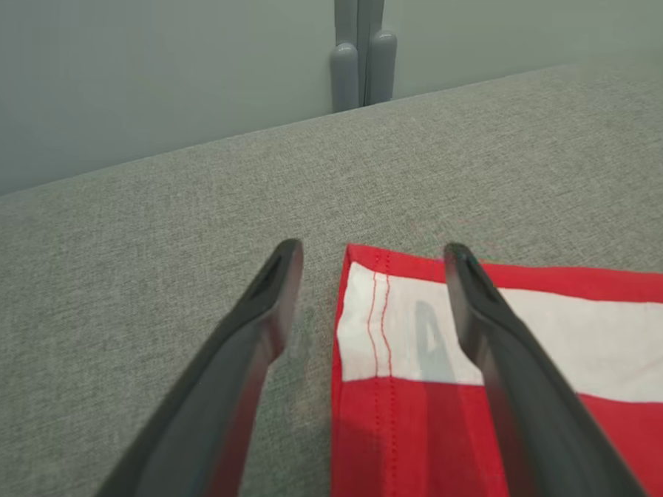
In this image, which is closer: point [587, 97] or point [169, 296]?
point [169, 296]
How far away from the viewer does point [568, 76] sit? Give it in cm.
18.5 centimetres
Of point [439, 289] and point [80, 198], which one is farther from the camera?
point [80, 198]
Work out how far point [49, 231] is from the camera's viewpoint. Give it in cm.
15.3 centimetres
